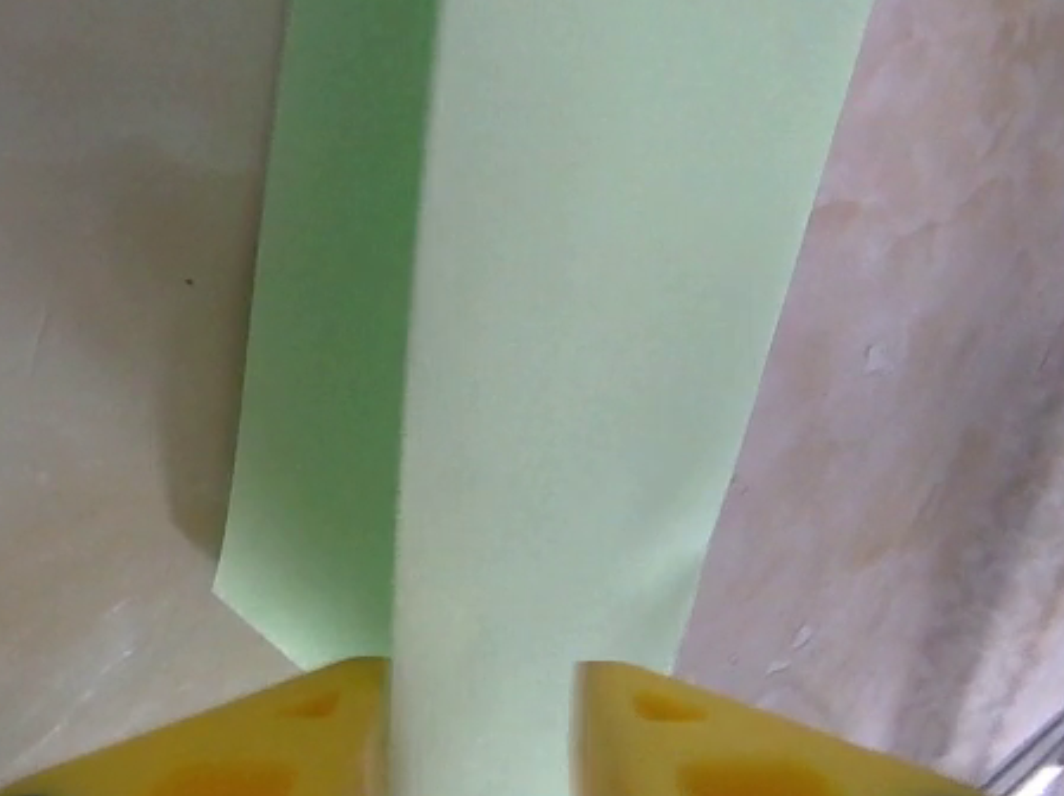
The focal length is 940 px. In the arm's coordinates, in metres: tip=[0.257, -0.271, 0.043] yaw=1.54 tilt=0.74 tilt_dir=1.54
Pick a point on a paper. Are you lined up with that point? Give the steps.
Paper: at (612, 216)
Going straight down, the gripper lands at: (372, 610)
Error right in the image ≈ 0.044 m
Error up in the image ≈ 0.035 m
Image right, in the arm's axes = (cos(yaw), sin(yaw)) = (cos(1.54), sin(1.54)) = (0.031, 1.000)
Image up, in the arm's axes = (-sin(yaw), cos(yaw)) = (-1.000, 0.031)
Move = error right × image right + error up × image up = 0.044 × (0.031, 1.000) + 0.035 × (-1.000, 0.031) = (-0.034, 0.045) m
Goal = tip + move = (0.257, -0.271) + (-0.034, 0.045) = (0.223, -0.226) m
Length of the move = √((-0.034)² + 0.045²) = 0.056 m
Lined up (within 0.02 m)? 0.056 ≥ 0.02, so no
